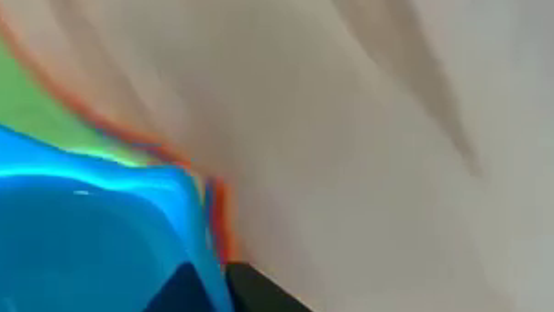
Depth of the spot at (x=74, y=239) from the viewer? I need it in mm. 115mm
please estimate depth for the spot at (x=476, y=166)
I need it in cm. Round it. 24cm
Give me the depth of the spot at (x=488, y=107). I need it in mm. 242mm
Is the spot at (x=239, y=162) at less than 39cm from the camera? Yes
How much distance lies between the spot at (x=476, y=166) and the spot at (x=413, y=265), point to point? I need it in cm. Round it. 4cm
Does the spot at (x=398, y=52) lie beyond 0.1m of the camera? Yes
